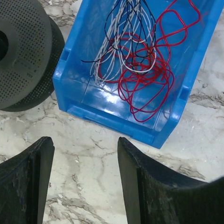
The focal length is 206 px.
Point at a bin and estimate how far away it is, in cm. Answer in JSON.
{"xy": [98, 101], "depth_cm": 34.2}
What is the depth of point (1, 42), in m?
0.296
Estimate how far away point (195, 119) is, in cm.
31.5
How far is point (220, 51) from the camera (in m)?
0.313
